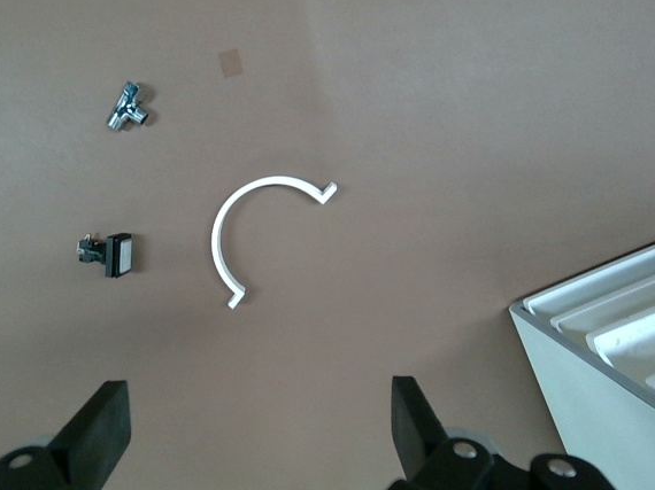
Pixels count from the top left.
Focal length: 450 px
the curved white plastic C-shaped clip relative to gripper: Right 4.7 cm, then up 5.7 cm, then forward 37.8 cm
